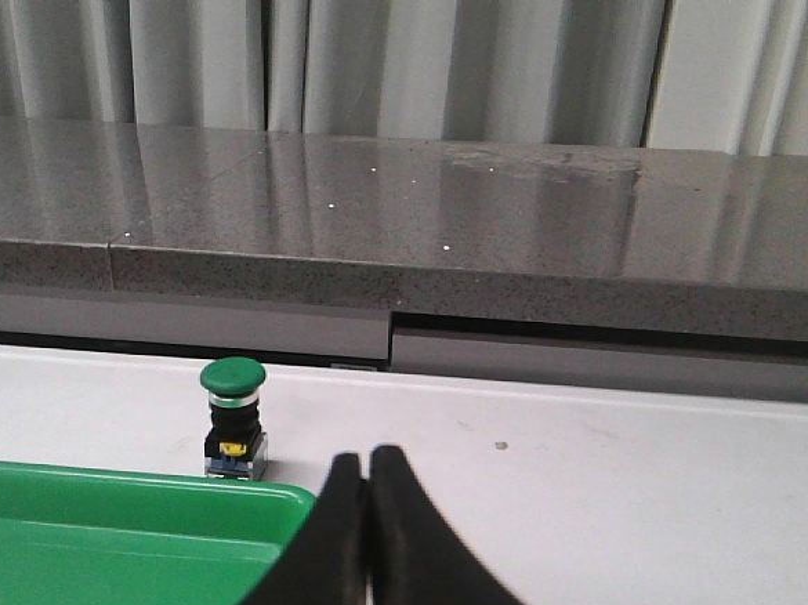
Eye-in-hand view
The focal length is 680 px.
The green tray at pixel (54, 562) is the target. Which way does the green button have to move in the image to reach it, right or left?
left

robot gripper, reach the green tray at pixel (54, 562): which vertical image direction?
down

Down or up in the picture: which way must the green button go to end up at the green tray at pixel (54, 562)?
down

